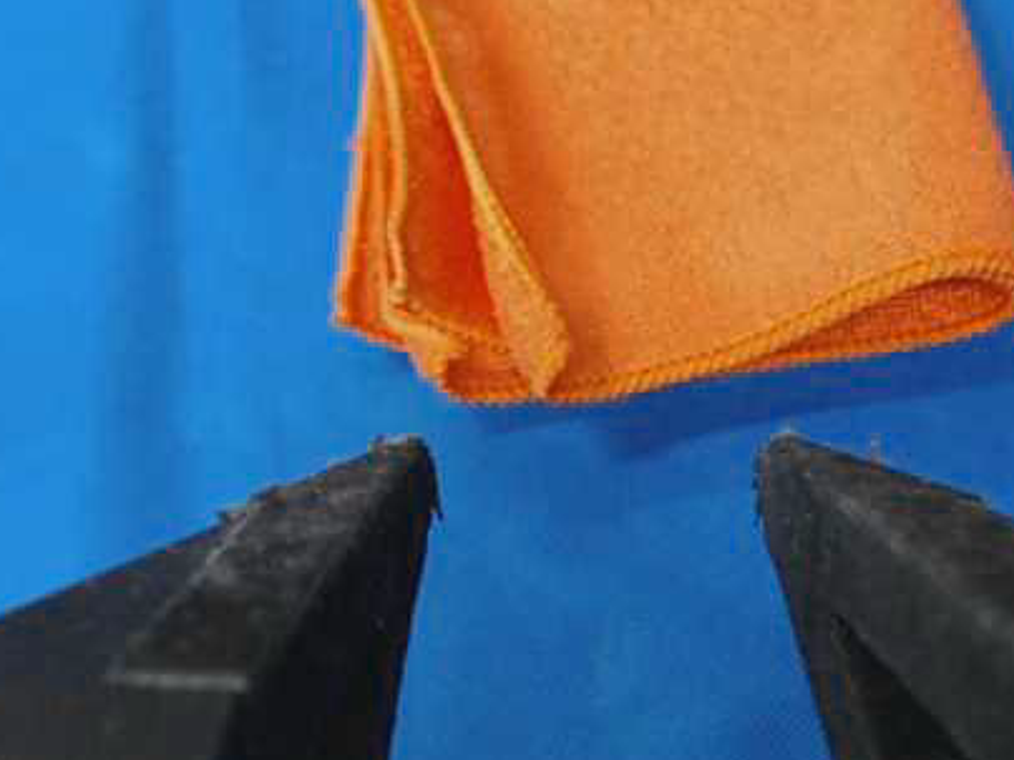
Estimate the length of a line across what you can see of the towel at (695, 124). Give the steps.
True size: about 14.3 cm
Edge pixels: (356, 154), (988, 99)
Size in the image = sqrt((988 - 356)^2 + (154 - 99)^2) = 634 px
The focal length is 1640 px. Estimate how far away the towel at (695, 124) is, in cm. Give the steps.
Depth = focal length * true size / size in the image = 1640 * 14.3 / 634 = 37.0 cm
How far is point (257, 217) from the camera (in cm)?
38.4
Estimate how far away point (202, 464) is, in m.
0.346
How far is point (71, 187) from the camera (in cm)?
39.8
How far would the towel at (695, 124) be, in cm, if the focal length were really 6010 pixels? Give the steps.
Depth = focal length * true size / size in the image = 6010 * 14.3 / 634 = 135.6 cm
